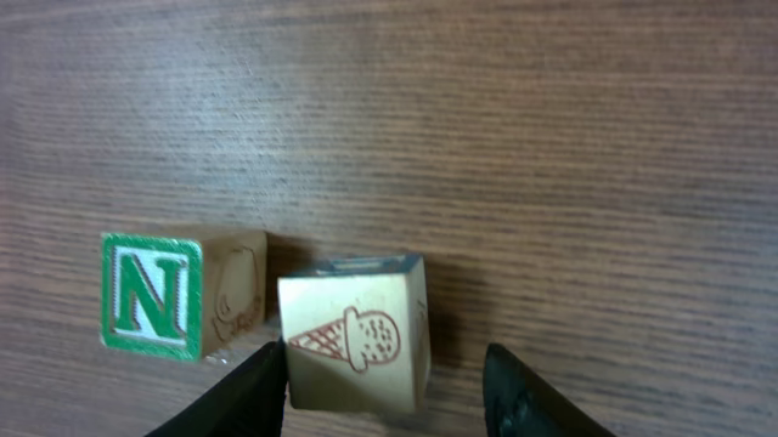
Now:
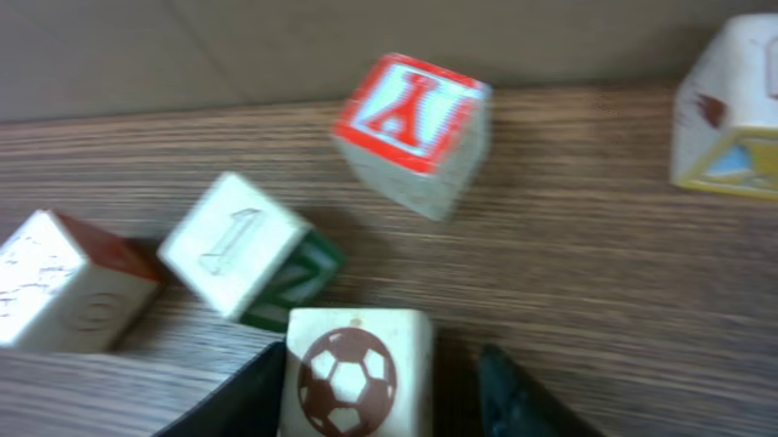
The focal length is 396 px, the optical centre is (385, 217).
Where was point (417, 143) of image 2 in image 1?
moved
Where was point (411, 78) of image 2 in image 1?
moved
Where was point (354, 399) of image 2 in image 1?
out of view
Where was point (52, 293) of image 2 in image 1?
out of view
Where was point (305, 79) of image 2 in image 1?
out of view
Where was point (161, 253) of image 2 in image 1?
out of view
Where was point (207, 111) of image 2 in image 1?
out of view
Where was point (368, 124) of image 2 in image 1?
moved
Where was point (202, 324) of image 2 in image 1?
out of view
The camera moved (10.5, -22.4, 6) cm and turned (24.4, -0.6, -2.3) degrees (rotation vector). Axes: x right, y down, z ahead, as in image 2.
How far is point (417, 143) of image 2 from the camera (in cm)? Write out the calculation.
Same point in image 1: it moved, so can't triangulate
Estimated depth ≈ 9.8 cm
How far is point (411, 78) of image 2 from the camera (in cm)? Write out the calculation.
Same point in image 1: it moved, so can't triangulate
Estimated depth ≈ 10.6 cm
